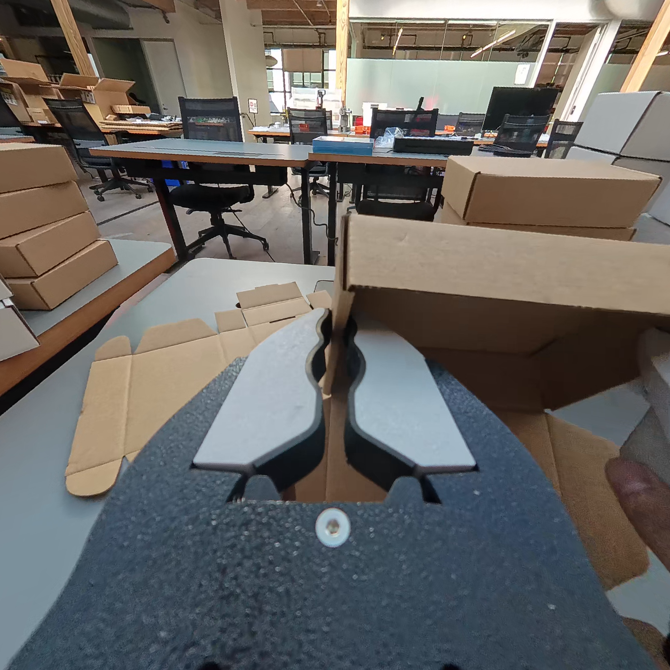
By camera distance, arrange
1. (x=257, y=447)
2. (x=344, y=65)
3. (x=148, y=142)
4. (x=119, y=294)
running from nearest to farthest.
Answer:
(x=257, y=447), (x=119, y=294), (x=148, y=142), (x=344, y=65)

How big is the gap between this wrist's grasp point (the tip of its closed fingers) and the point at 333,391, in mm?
59

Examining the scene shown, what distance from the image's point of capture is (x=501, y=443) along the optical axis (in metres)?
0.067

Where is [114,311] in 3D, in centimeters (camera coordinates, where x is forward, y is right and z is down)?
(47.9, -37.6, -4.0)

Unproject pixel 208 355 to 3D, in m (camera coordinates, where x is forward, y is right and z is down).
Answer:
(0.354, -0.159, 0.025)

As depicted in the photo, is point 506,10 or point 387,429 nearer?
point 387,429

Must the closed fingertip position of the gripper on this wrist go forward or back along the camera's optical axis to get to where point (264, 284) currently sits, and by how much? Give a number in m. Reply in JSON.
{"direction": "forward", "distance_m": 0.366}

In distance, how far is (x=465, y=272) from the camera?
9.7 cm

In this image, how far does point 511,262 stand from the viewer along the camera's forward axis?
0.101 m

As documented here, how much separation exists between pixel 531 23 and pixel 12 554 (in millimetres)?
8149

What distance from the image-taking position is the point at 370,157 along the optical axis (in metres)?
1.368

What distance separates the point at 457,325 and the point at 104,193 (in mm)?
5157

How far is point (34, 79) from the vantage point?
10.975 feet

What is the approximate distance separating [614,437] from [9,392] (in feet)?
2.141

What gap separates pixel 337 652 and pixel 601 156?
0.501 meters

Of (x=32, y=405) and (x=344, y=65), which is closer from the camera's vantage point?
(x=32, y=405)

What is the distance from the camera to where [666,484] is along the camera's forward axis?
0.111 meters

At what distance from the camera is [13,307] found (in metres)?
0.290

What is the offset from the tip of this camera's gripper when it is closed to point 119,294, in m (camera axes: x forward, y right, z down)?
(0.299, -0.339, -0.053)

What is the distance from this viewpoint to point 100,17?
4.984 m

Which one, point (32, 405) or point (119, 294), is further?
point (119, 294)

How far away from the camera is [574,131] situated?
6.020ft

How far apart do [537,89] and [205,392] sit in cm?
477.8

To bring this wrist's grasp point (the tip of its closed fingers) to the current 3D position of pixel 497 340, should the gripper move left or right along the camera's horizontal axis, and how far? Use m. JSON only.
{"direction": "right", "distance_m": 0.108}

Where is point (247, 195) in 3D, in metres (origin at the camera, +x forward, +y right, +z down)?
(2.186, -0.680, -1.084)

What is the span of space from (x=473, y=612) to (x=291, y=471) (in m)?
0.043

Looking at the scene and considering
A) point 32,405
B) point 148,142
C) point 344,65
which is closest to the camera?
point 32,405
